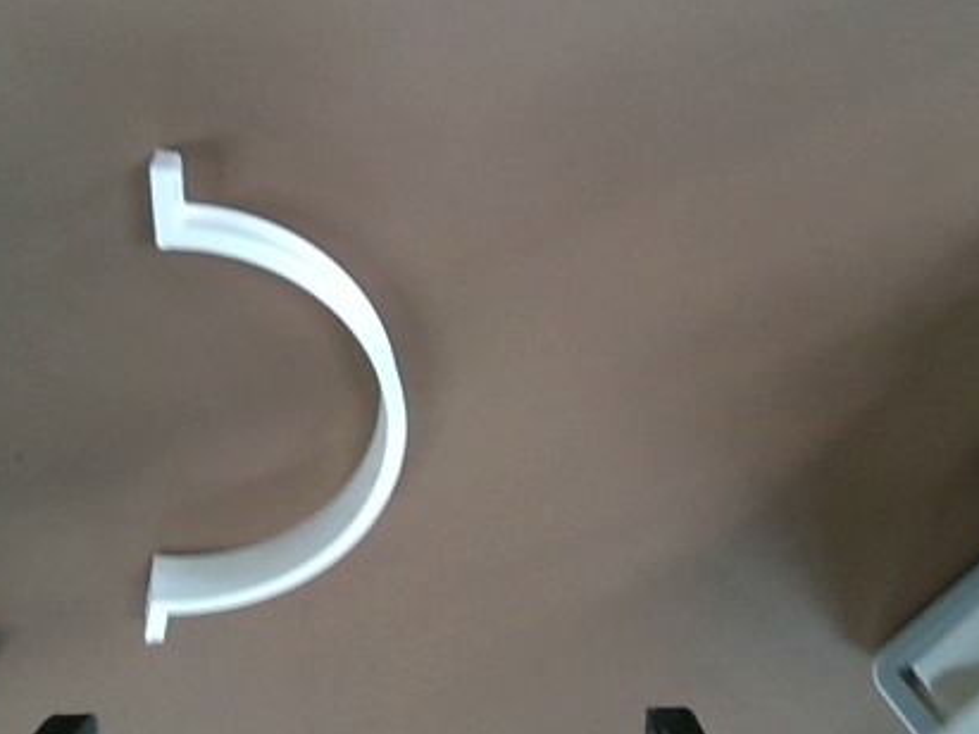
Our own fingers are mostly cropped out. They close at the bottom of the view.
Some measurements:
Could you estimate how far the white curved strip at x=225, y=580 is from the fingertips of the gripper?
It's 9 inches.

